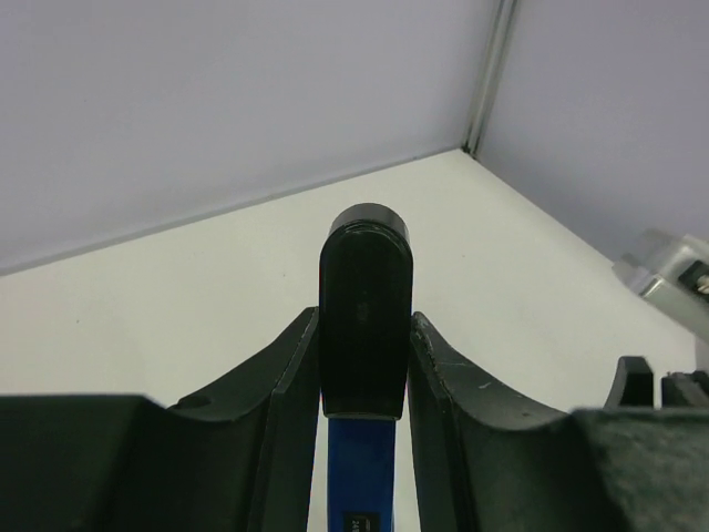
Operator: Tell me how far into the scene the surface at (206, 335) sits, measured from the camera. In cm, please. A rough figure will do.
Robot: Approximately 51 centimetres.
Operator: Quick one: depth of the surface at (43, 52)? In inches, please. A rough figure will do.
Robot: Approximately 18 inches.
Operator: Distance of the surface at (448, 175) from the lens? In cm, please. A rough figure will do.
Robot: Approximately 79 centimetres.
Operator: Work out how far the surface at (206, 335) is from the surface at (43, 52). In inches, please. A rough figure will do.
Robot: Approximately 14 inches.
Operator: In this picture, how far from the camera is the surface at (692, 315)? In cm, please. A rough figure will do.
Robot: Approximately 14 centimetres.
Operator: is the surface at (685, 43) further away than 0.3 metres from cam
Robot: Yes.
